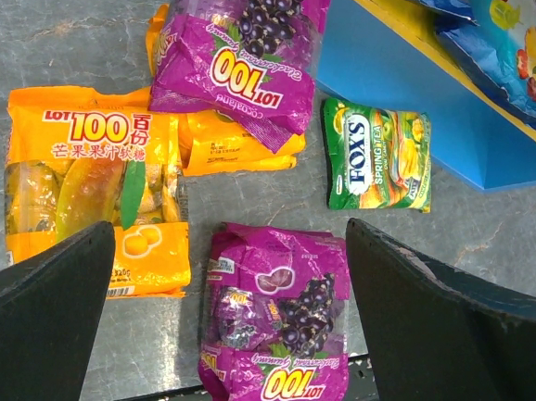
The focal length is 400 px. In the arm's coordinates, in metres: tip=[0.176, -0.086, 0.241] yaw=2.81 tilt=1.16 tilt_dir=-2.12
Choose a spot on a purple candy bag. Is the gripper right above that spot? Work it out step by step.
Purple candy bag: pixel (274, 341)
Where the gripper would land: (131, 252)
Offset right in the picture ≈ 0.123 m
Offset up in the picture ≈ -0.073 m
Picture right, in the arm's axes = (cos(yaw), sin(yaw)) = (cos(2.81), sin(2.81)) = (-0.946, 0.326)
Picture up, in the arm's axes = (-sin(yaw), cos(yaw)) = (-0.326, -0.946)
Move = offset right × picture right + offset up × picture up = 0.123 × (-0.946, 0.326) + (-0.073) × (-0.326, -0.946) = (-0.093, 0.109) m
Target = tip + move = (0.176, -0.086) + (-0.093, 0.109) = (0.083, 0.023) m
Length of the move = √((-0.093)² + 0.109²) = 0.143 m
Lined up (within 0.02 m)? 0.143 ≥ 0.02, so no
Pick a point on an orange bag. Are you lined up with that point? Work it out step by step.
Orange bag: pixel (92, 159)
Where the gripper would land: (131, 252)
Offset right in the picture ≈ -0.034 m
Offset up in the picture ≈ 0.067 m
Picture right, in the arm's axes = (cos(yaw), sin(yaw)) = (cos(2.81), sin(2.81)) = (-0.946, 0.326)
Picture up, in the arm's axes = (-sin(yaw), cos(yaw)) = (-0.326, -0.946)
Move = offset right × picture right + offset up × picture up = -0.034 × (-0.946, 0.326) + 0.067 × (-0.326, -0.946) = (0.010, -0.074) m
Target = tip + move = (0.176, -0.086) + (0.010, -0.074) = (0.186, -0.160) m
Length of the move = √(0.010² + (-0.074)²) = 0.075 m
Lined up (within 0.02 m)? 0.075 ≥ 0.02, so no
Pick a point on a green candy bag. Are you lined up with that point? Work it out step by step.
Green candy bag: pixel (378, 139)
Where the gripper would land: (131, 252)
Offset right in the picture ≈ 0.302 m
Offset up in the picture ≈ 0.143 m
Picture right, in the arm's axes = (cos(yaw), sin(yaw)) = (cos(2.81), sin(2.81)) = (-0.946, 0.326)
Picture up, in the arm's axes = (-sin(yaw), cos(yaw)) = (-0.326, -0.946)
Move = offset right × picture right + offset up × picture up = 0.302 × (-0.946, 0.326) + 0.143 × (-0.326, -0.946) = (-0.332, -0.037) m
Target = tip + move = (0.176, -0.086) + (-0.332, -0.037) = (-0.156, -0.123) m
Length of the move = √((-0.332)² + (-0.037)²) = 0.334 m
Lined up (within 0.02 m)? 0.334 ≥ 0.02, so no
